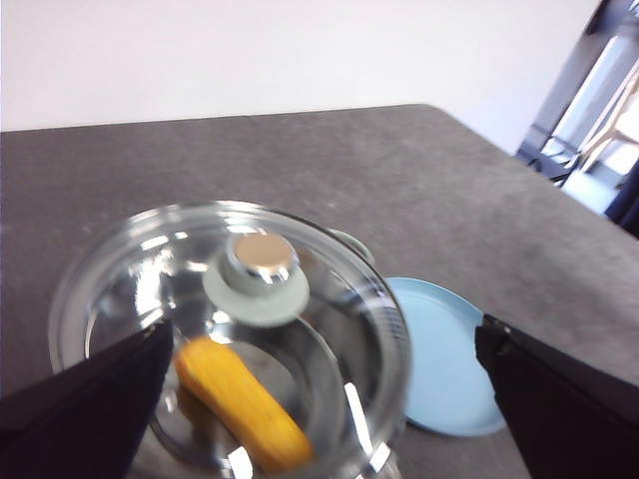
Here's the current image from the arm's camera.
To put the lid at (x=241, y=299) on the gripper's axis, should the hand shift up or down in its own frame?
Down
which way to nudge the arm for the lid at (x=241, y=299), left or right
Left
